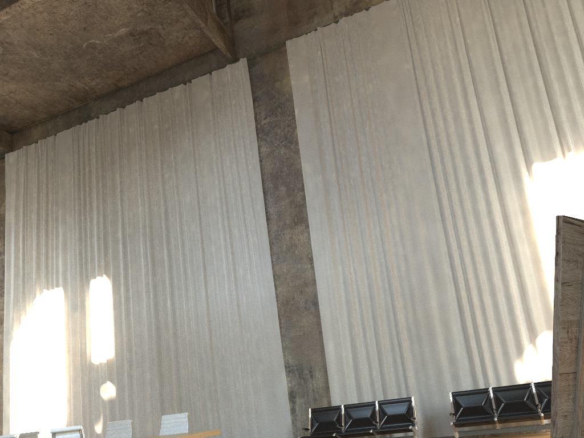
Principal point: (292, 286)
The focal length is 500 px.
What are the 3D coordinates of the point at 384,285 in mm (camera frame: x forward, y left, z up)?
(9357, -1730, 25)

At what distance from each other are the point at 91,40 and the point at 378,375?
9.60m

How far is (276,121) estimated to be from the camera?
1102 cm

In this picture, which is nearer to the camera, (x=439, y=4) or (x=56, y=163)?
(x=439, y=4)

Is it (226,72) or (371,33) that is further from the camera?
(226,72)

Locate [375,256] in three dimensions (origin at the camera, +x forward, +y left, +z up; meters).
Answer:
(9.55, -1.59, 0.58)

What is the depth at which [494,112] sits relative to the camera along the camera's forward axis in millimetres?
9072

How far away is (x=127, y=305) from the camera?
11595 millimetres

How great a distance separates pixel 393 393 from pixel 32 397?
877 cm

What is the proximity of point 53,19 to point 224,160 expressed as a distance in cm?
453

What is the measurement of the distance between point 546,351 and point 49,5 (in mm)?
11473

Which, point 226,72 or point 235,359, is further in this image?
point 226,72

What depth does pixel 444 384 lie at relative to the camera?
28.4 ft

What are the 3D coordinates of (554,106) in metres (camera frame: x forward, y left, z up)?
(8.66, -4.53, 3.12)

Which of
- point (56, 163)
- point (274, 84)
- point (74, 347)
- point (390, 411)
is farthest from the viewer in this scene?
point (56, 163)

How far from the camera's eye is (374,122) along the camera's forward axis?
995 cm

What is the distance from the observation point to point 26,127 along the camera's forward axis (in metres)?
14.1

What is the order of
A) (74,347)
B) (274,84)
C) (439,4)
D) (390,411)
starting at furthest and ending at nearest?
(74,347) > (274,84) > (439,4) > (390,411)

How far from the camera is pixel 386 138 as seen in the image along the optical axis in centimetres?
978

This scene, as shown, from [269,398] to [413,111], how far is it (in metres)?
6.25

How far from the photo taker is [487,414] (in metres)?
7.52

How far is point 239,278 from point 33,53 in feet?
23.1

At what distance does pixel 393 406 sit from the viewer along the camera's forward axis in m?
8.19
